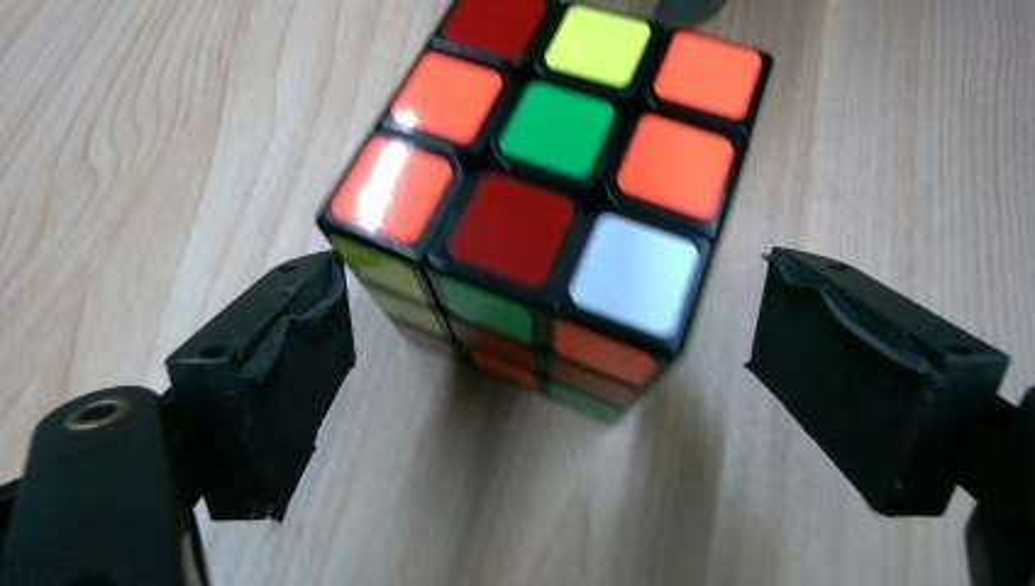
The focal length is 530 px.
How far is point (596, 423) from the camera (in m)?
0.121
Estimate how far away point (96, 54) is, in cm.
16.8
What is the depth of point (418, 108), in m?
0.086
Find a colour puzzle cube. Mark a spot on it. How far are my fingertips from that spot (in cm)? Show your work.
Where the fingertips would meet: at (564, 302), depth ~ 11.2 cm
Colour puzzle cube: at (526, 208), depth ~ 7.9 cm
Ahead = object depth - fingertip depth = 7.9 - 11.2 = -3.3 cm
Right of the fingertips ~ -0.9 cm
Down from the fingertips ~ -1.4 cm
Total distance = sqrt(ahead**2 + right**2 + down**2) = sqrt((-3.3)**2 + (-0.9)**2 + (-1.4)**2) = 3.7 cm
